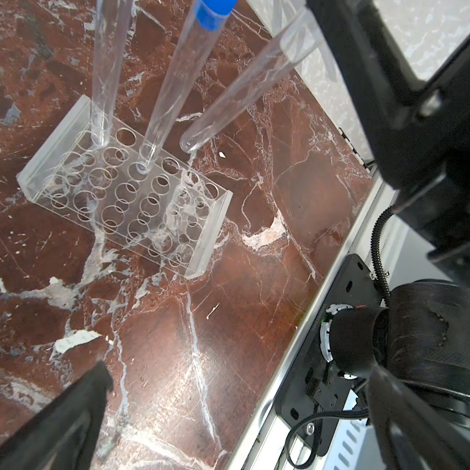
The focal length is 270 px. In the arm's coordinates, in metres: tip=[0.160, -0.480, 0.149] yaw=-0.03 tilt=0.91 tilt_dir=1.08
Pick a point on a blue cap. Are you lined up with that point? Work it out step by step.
Blue cap: at (210, 18)
Where the gripper would land if it went straight down: (146, 353)
Offset right in the image ≈ -0.021 m, after correcting for the viewing angle (in raw pixels, the point is right of the landing spot)
Offset up in the image ≈ 0.130 m
Image right, in the arm's axes = (cos(yaw), sin(yaw)) = (cos(-0.03), sin(-0.03)) = (1.000, -0.030)
Image up, in the arm's axes = (-sin(yaw), cos(yaw)) = (0.030, 1.000)
Move = offset right · image right + offset up · image up = -0.021 · (1.000, -0.030) + 0.130 · (0.030, 1.000) = (-0.017, 0.131) m
Target = tip + move = (0.160, -0.480) + (-0.017, 0.131) = (0.143, -0.349) m
Distance to move = √((-0.017)² + 0.131²) = 0.132 m
Lined up (within 0.02 m)? 0.132 ≥ 0.02, so no
